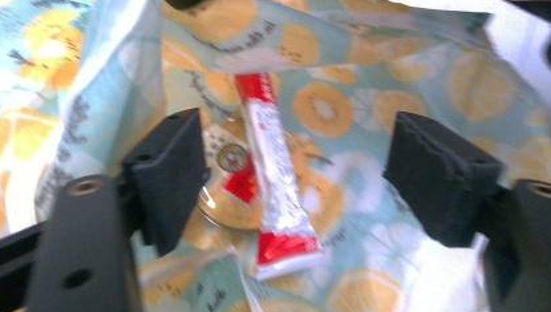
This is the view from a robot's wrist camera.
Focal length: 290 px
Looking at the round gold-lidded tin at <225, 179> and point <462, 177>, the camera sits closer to point <462, 177>.
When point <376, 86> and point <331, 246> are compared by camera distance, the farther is point <376, 86>.
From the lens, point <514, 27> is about 31.6 centimetres away.
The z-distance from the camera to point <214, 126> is 17.7 centimetres.
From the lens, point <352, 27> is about 15.6 centimetres away.
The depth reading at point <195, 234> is 15.4 centimetres.
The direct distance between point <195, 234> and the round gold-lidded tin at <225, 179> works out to 3.3 centimetres.
